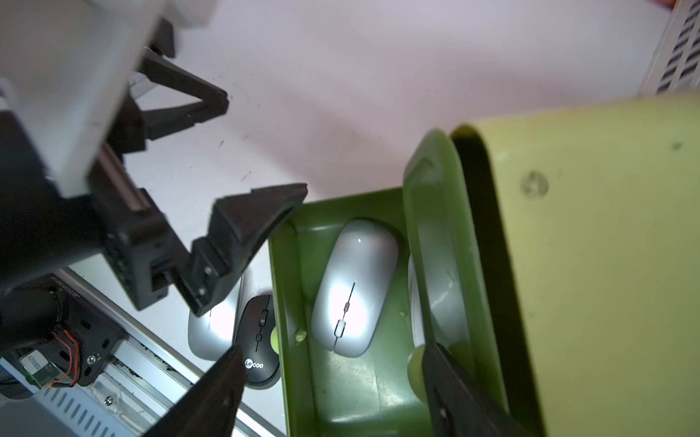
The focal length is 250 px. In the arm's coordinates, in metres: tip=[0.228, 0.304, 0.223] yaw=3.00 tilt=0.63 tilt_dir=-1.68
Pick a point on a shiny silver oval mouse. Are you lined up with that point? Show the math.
Shiny silver oval mouse: pixel (354, 288)
Where the gripper would land if lowered straight down: (343, 305)
Gap right in the image ~ 0.009 m
Gap up in the image ~ 0.013 m
Image right, in the arm's axes = (cos(yaw), sin(yaw)) = (cos(3.00), sin(3.00)) = (-0.990, 0.141)
Image up, in the arm's axes = (-sin(yaw), cos(yaw)) = (-0.141, -0.990)
Move = gap right * image right + gap up * image up = 0.009 * (-0.990, 0.141) + 0.013 * (-0.141, -0.990) = (-0.011, -0.012) m
Target = tip + move = (0.228, 0.304) + (-0.011, -0.012) = (0.217, 0.292) m
Distance to move = sqrt((-0.011)**2 + (-0.012)**2) = 0.016 m
Lined up (within 0.02 m)? 0.016 < 0.02, so yes
